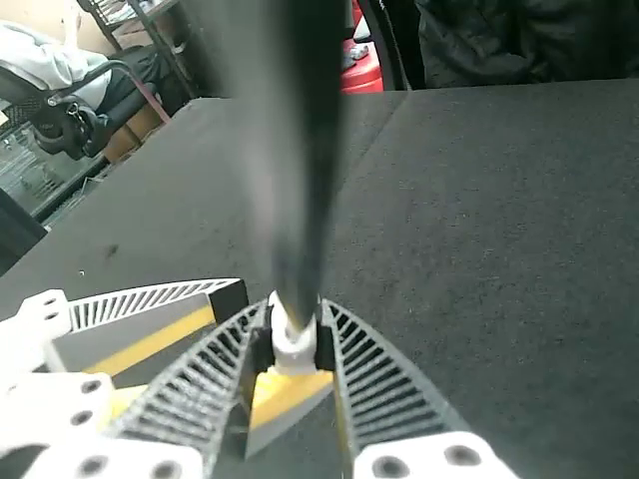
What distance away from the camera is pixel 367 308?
1.024ft

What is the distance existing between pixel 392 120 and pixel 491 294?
0.737ft

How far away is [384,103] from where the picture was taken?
473 millimetres

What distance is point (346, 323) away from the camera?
11.3 centimetres

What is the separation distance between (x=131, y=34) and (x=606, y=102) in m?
1.983

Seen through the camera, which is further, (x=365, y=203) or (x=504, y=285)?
(x=365, y=203)

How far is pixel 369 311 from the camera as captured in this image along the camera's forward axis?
31.0 cm

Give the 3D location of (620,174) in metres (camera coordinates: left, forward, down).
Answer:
(-0.203, 0.302, -0.039)

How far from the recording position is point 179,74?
190.5 centimetres

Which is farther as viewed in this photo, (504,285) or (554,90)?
(554,90)

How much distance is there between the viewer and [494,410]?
240 millimetres

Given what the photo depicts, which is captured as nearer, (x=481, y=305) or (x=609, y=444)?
(x=609, y=444)

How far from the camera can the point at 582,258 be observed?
27.4cm

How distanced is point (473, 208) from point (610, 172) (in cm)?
9.0

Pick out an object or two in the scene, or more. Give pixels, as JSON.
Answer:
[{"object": "black cord", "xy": [300, 150]}]

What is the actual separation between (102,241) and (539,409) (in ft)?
1.538

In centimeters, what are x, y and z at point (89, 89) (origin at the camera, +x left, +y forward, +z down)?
(81.9, 165.8, -52.3)

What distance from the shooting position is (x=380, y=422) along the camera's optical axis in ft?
0.278
